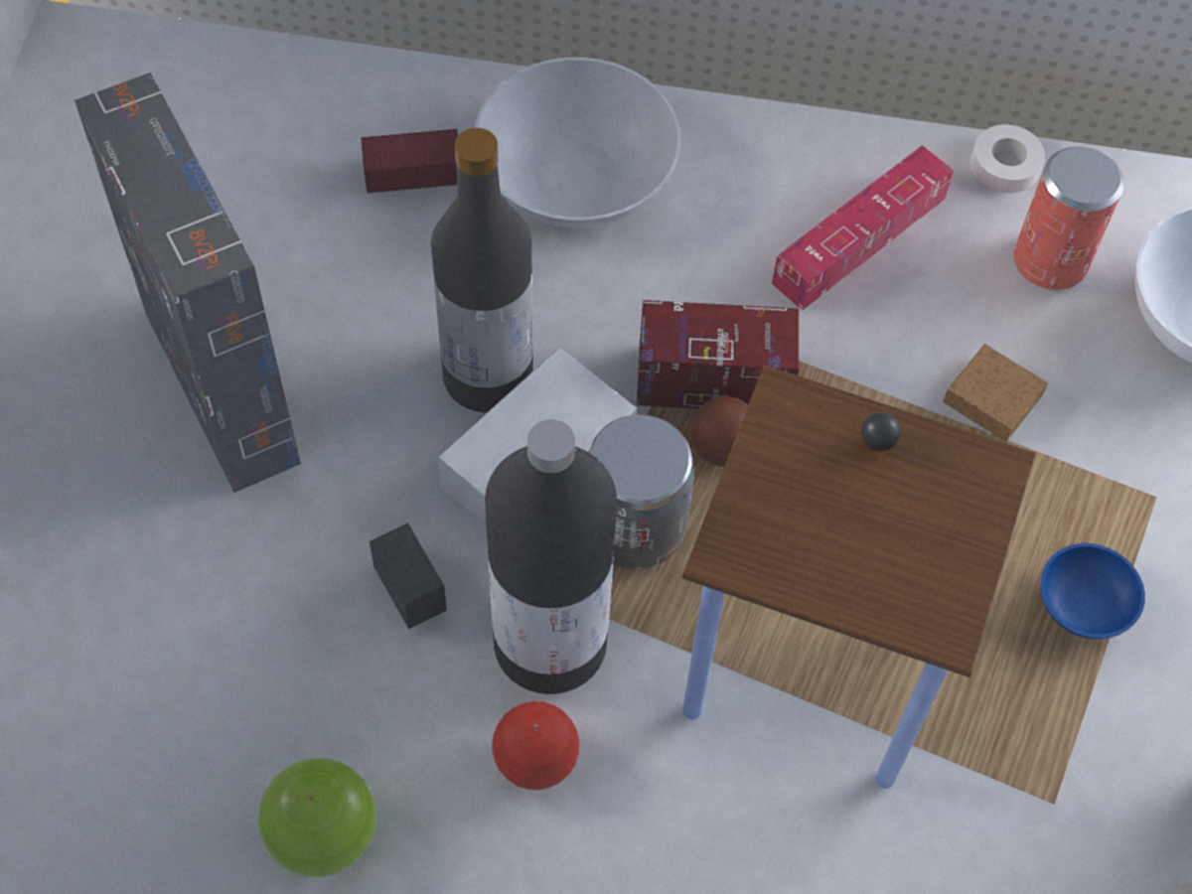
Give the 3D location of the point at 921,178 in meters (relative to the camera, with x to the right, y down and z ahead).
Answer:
(0.283, -0.234, 1.612)

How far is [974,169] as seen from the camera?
5.463 feet

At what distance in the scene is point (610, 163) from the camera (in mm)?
1662

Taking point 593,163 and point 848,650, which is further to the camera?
point 593,163

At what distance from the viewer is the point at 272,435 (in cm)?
144.9

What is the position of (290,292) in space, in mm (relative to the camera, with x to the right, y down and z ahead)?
(-262, -132, 1589)

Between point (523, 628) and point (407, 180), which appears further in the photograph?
point (407, 180)

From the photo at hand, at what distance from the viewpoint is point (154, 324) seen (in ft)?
5.015

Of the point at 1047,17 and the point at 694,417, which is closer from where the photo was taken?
the point at 694,417

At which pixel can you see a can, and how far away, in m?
(1068, 218), 1.519 m

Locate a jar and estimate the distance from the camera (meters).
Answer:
(647, 487), 1.376 meters

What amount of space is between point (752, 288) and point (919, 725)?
0.474 m

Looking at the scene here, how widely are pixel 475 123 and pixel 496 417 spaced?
0.346 m

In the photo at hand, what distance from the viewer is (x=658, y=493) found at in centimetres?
137.4

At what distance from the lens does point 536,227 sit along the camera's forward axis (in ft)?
5.345

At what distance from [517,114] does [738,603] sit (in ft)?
1.644

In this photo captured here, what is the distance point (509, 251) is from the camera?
4.482 feet

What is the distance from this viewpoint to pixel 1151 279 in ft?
5.223

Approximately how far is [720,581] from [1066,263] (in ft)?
1.832
